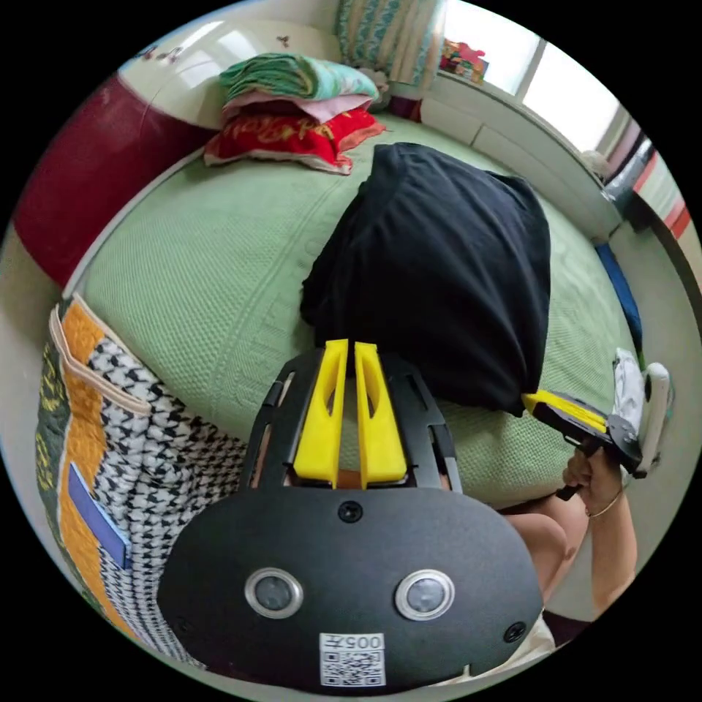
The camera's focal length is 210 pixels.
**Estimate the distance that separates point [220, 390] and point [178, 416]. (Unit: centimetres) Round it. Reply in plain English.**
Looks like 10 centimeters.

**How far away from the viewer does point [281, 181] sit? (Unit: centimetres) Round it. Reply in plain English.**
Close to 32 centimeters.

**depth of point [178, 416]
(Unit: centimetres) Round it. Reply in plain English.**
22 centimeters.

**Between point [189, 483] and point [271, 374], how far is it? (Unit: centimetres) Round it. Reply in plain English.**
I'd say 29 centimeters.

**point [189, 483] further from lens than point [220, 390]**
yep

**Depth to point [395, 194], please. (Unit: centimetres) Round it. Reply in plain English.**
It's 18 centimeters away.

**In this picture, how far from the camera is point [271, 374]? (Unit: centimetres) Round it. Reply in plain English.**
Estimated at 22 centimeters.

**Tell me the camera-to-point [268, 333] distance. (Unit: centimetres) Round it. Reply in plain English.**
About 22 centimeters.

